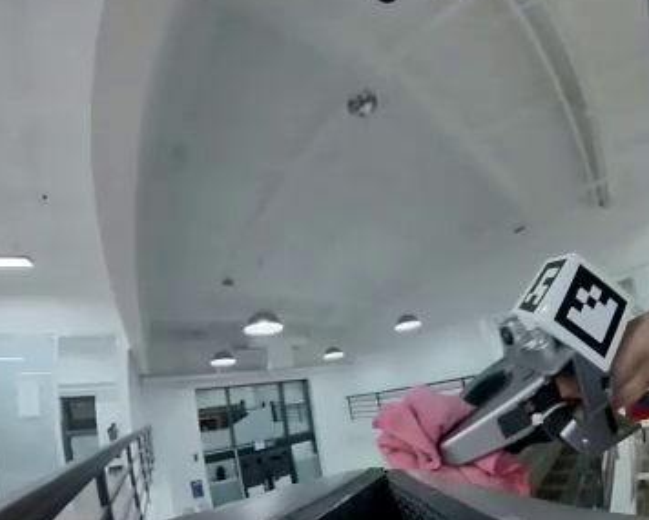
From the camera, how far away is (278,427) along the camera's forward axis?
736.9cm

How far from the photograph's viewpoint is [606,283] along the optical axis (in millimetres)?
140

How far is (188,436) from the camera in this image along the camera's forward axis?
592.9 cm

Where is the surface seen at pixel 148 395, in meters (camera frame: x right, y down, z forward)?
(-4.565, 3.060, 6.011)

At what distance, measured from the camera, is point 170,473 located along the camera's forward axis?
523.4cm

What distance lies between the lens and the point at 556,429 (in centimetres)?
14.0

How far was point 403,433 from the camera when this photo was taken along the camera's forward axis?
6.88 inches

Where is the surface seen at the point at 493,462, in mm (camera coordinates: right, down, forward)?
(127, 151, 147)

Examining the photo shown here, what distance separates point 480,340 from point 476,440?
6.636 m

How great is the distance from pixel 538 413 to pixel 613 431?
8.2cm

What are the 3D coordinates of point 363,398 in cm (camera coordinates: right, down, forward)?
(108.0, 409.5, 744.8)

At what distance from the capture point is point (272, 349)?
6.528m

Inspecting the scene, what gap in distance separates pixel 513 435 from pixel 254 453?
8.688m

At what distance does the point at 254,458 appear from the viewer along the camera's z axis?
657.3cm

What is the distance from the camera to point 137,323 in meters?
2.952

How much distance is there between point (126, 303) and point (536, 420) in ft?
10.189
